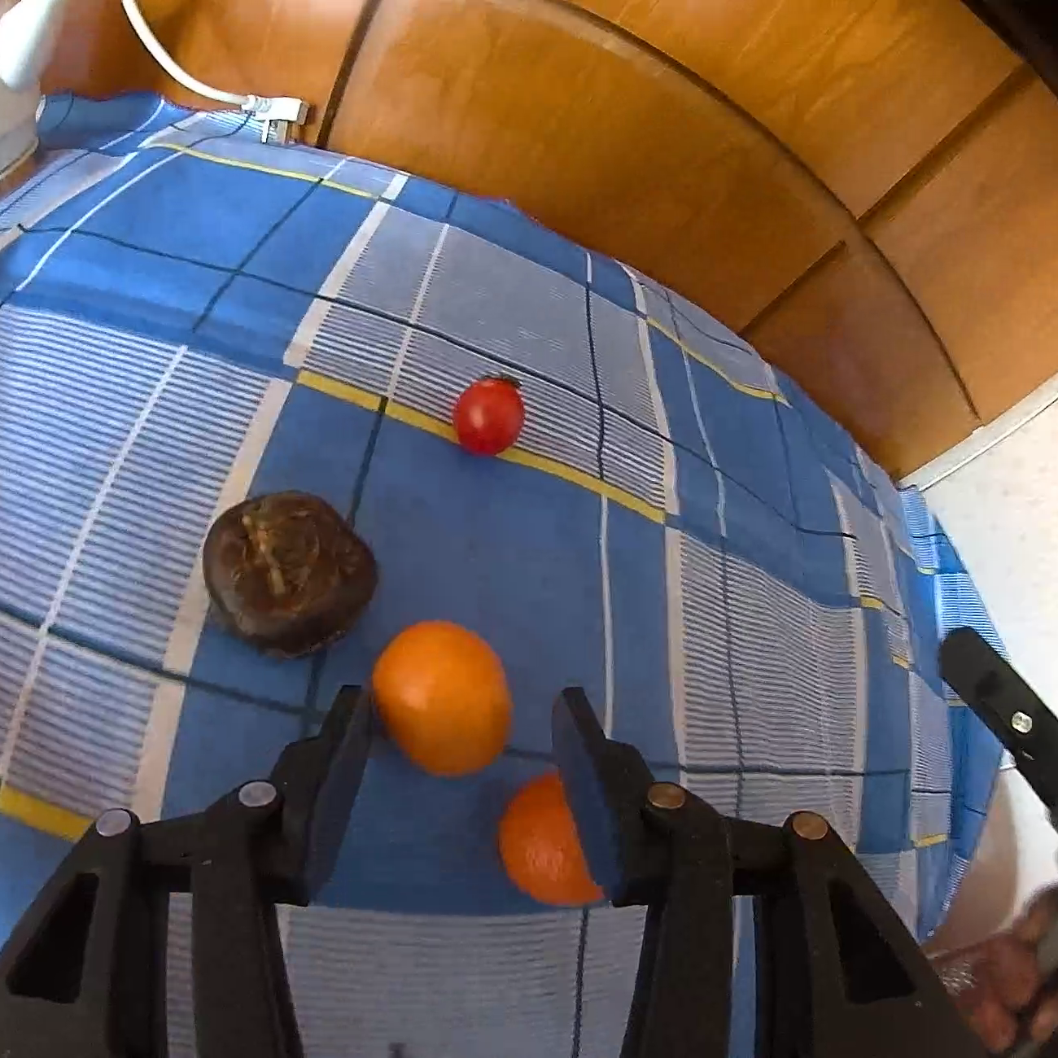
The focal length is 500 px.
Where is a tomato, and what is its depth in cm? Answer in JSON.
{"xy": [489, 415], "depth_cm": 16.7}
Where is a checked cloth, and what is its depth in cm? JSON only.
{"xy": [58, 455], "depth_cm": 11.5}
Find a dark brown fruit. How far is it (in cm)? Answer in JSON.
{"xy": [289, 570], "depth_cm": 11.5}
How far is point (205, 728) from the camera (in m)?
0.112
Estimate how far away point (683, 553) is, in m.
0.210
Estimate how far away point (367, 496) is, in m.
0.158
